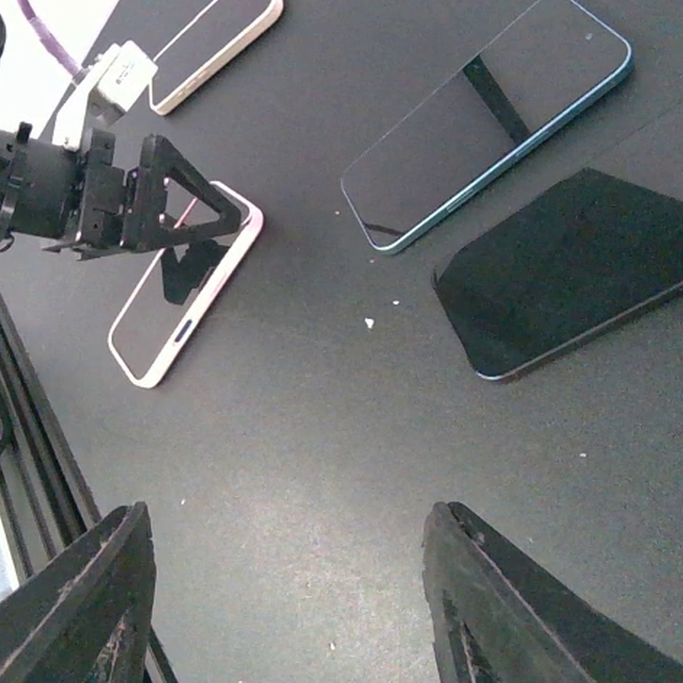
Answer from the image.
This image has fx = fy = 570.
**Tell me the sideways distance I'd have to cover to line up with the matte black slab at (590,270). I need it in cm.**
right by 12.7 centimetres

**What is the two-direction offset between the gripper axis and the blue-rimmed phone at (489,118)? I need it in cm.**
right by 10.4 centimetres / up by 4.6 centimetres

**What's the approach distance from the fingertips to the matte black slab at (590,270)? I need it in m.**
0.155 metres

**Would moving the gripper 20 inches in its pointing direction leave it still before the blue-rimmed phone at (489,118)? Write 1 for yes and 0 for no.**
0

